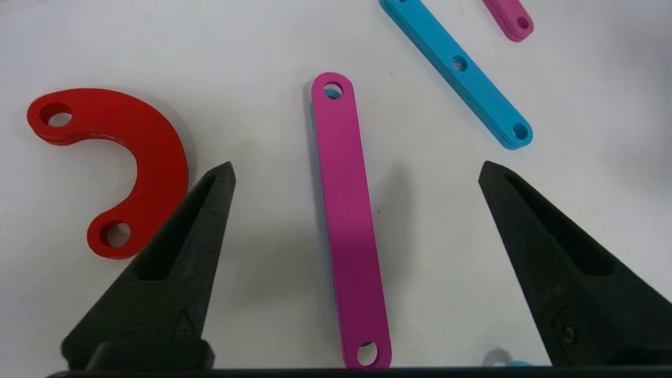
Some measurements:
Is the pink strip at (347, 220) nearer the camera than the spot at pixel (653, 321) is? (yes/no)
no
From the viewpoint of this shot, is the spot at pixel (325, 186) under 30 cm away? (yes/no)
yes
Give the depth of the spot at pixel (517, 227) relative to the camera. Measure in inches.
approximately 4.0 in
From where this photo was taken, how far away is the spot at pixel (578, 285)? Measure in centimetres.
approximately 7.5 cm
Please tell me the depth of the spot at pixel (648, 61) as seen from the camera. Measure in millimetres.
approximately 238 mm
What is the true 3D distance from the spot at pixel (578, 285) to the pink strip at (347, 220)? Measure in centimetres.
approximately 8.3 cm
